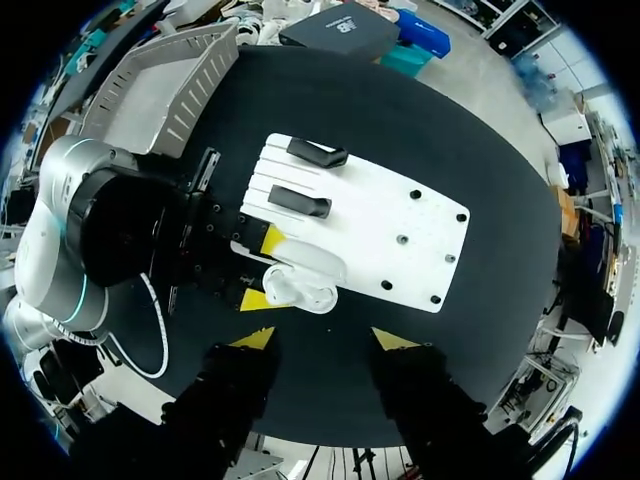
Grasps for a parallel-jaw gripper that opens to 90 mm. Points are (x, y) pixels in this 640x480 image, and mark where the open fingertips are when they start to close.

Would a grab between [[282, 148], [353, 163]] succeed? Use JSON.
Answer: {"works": true}

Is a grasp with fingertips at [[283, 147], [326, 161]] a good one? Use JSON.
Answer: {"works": false, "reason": "finger_hits_object"}

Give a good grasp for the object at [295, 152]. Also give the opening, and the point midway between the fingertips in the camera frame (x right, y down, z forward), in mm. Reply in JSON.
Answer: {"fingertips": [[311, 173], [322, 142]], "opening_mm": 43, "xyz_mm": [-9, -110, 231]}

